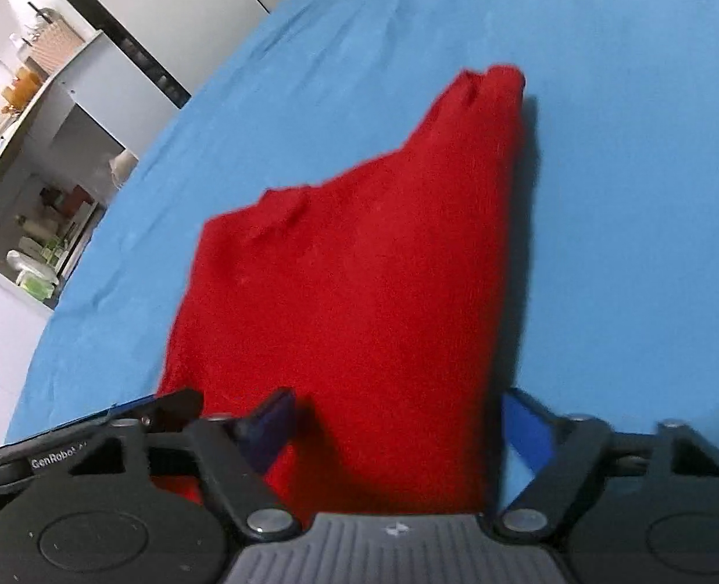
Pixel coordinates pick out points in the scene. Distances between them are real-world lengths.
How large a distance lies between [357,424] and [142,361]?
0.240 metres

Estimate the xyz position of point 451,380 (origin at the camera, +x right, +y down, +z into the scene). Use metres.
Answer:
(0.028, 0.027, 0.130)

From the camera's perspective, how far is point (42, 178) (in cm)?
101.2

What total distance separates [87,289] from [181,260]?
0.255 meters

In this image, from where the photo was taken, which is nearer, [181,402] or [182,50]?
[181,402]

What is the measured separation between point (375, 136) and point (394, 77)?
82 mm

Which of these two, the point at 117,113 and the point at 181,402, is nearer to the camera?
the point at 181,402

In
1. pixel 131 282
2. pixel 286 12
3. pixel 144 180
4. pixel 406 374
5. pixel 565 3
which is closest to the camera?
pixel 406 374

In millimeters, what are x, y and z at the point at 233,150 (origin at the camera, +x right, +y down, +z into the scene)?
(-138, -153, 442)

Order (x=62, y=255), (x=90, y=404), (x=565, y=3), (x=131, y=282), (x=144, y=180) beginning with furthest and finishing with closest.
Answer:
(x=62, y=255), (x=144, y=180), (x=131, y=282), (x=90, y=404), (x=565, y=3)

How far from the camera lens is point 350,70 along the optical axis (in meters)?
0.388

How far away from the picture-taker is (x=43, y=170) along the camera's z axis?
981 mm

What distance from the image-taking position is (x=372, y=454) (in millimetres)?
128

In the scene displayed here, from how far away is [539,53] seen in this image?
23.0 centimetres

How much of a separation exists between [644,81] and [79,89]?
1.041 metres

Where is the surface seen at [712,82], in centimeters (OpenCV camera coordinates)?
(17.4, -10.9, 14.5)

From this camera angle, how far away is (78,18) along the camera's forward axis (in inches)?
29.21

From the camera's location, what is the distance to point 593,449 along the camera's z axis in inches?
2.90

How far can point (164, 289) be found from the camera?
0.347 metres

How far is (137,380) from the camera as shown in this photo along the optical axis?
0.969 ft

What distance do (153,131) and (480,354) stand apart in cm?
103.8

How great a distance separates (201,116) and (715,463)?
0.743 meters

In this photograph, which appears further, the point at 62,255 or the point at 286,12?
the point at 62,255
